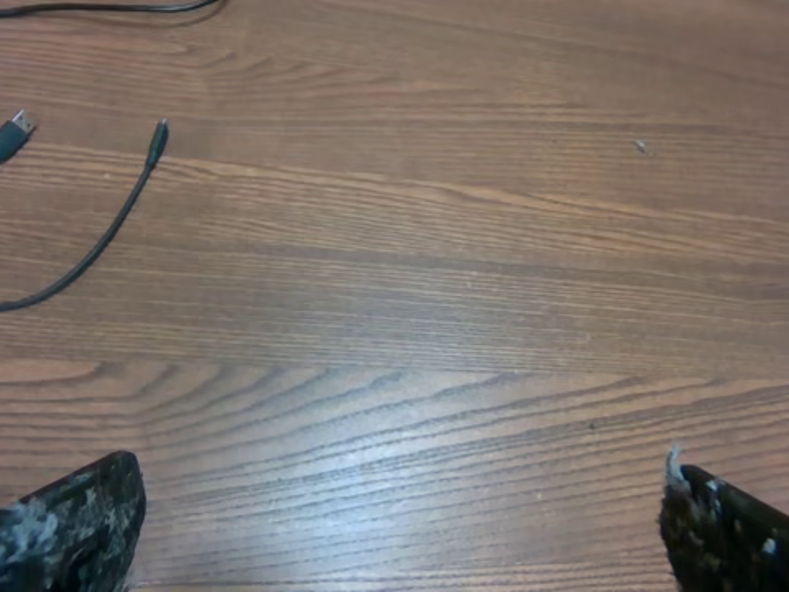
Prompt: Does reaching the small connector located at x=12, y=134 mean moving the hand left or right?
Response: Left.

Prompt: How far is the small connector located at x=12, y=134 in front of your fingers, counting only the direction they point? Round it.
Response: 30 centimetres.

